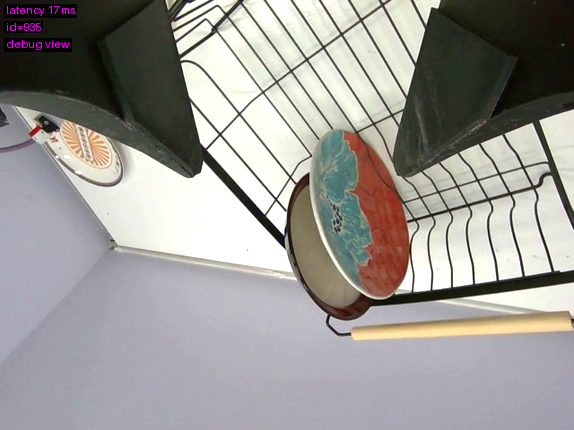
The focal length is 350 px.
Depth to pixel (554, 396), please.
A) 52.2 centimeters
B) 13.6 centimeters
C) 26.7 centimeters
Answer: A) 52.2 centimeters
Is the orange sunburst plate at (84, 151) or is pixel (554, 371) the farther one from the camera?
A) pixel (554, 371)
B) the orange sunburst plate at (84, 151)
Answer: B) the orange sunburst plate at (84, 151)
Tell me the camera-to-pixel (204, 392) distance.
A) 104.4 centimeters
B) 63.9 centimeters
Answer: B) 63.9 centimeters
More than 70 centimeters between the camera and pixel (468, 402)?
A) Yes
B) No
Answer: B) No
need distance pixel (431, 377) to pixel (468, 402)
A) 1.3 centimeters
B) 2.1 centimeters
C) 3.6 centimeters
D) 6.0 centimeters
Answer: D) 6.0 centimeters
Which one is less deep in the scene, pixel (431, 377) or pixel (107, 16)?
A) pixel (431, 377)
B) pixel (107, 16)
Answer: B) pixel (107, 16)
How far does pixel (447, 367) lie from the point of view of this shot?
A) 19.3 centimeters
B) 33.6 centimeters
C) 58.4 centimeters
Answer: C) 58.4 centimeters
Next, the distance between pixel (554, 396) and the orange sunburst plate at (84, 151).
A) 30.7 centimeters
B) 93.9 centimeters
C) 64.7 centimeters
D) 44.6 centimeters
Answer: B) 93.9 centimeters
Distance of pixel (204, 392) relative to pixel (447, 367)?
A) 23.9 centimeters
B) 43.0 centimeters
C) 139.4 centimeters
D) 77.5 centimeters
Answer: B) 43.0 centimeters
